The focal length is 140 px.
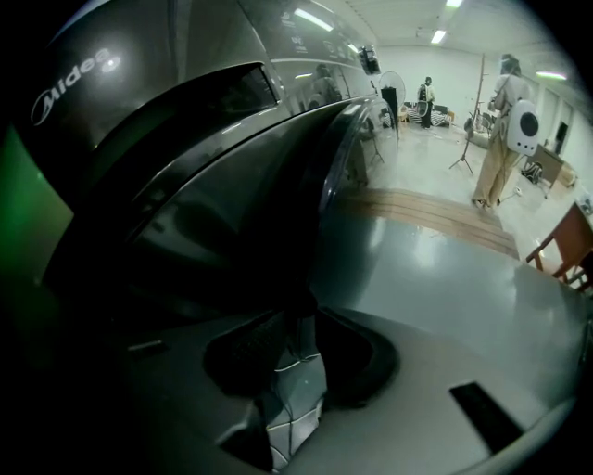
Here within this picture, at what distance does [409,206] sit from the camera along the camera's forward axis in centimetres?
101.5

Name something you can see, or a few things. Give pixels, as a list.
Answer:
- door (277, 177)

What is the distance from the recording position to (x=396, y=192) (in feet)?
3.881
